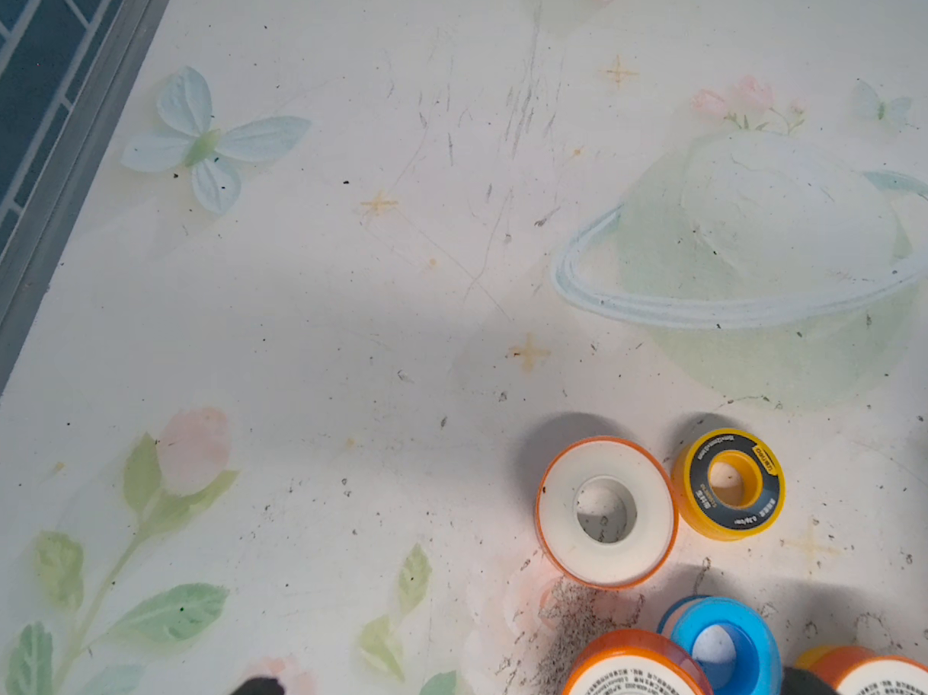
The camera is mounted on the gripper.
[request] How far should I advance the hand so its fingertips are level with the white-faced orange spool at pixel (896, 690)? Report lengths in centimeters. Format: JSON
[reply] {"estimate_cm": 8.2}
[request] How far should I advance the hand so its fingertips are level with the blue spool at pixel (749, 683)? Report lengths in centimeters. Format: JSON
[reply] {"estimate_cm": 9.8}
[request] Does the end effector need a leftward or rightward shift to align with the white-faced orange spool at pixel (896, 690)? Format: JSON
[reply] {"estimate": "right"}
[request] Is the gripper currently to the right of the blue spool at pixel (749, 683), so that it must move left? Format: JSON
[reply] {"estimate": false}
